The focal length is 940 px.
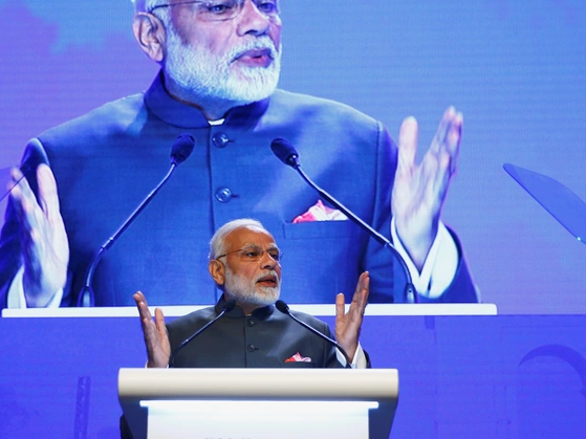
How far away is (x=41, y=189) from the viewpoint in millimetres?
4013

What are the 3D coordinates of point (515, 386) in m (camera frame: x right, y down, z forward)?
(0.89, 0.67, 3.83)

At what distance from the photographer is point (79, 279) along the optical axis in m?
3.92

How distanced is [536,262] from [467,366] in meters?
0.51

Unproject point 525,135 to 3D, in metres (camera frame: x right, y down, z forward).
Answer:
(0.98, -0.35, 4.07)

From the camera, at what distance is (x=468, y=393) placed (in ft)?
12.5

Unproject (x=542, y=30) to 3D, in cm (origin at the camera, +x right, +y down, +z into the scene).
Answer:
(108, -82, 417)

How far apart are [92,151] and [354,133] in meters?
1.13

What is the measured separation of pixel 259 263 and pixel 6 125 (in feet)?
5.93

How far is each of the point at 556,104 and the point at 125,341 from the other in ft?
6.84

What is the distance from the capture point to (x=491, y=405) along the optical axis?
380 centimetres

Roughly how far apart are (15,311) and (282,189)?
1231 mm

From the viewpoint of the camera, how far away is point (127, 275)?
3.89 metres

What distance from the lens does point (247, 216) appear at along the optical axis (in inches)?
154

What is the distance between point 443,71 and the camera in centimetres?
412

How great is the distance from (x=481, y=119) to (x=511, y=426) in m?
1.28

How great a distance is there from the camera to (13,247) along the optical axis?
12.9 feet

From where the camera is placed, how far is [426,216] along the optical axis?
396 centimetres
